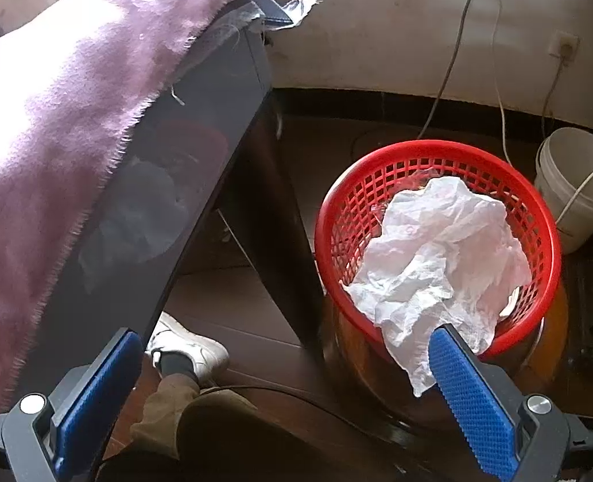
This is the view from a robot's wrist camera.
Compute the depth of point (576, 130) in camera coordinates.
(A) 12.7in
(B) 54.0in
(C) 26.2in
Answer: (C)
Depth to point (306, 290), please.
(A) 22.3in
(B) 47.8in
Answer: (A)
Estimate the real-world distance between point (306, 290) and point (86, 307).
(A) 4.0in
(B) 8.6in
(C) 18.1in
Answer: (C)
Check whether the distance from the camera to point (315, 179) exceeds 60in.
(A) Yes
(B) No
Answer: (B)
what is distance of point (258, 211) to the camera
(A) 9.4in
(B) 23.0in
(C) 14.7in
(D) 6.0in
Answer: (C)
